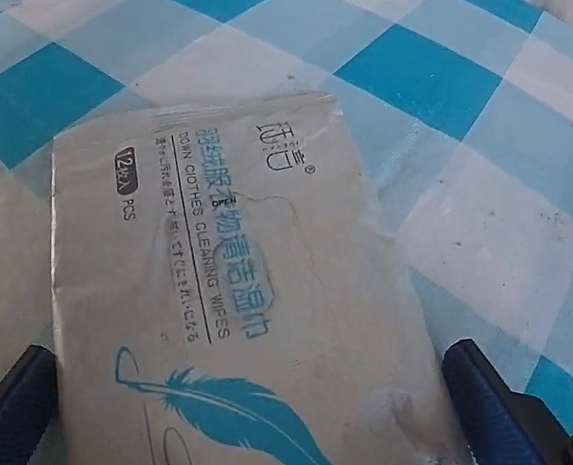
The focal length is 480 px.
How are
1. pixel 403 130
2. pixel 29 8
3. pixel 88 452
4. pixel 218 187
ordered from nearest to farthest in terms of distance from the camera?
1. pixel 88 452
2. pixel 218 187
3. pixel 403 130
4. pixel 29 8

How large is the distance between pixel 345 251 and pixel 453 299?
0.04 meters

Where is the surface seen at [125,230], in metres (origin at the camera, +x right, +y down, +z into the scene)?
(-0.043, 0.000, 0.123)

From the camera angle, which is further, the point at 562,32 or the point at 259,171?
the point at 562,32

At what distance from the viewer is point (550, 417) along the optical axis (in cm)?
7.9

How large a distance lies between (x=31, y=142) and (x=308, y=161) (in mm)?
99

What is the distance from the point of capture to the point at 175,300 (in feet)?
0.36

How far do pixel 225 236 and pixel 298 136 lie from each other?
0.141 feet

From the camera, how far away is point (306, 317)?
0.365 feet

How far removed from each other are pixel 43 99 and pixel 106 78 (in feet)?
0.09

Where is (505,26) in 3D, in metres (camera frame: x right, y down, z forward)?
(0.118, -0.107, 0.217)

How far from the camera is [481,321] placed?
5.00 inches

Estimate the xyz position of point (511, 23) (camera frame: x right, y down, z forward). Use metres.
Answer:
(0.123, -0.110, 0.220)

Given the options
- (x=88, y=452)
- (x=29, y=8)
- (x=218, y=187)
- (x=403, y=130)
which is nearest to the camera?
(x=88, y=452)

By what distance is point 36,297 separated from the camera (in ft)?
0.40

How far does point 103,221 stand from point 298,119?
2.70 inches

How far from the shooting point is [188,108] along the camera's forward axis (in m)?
0.16

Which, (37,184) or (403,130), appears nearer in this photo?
(37,184)

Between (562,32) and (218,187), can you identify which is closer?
(218,187)

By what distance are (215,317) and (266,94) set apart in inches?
3.73

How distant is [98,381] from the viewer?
10.0 cm

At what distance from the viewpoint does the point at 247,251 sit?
12.0cm

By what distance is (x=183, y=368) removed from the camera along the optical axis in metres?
0.10
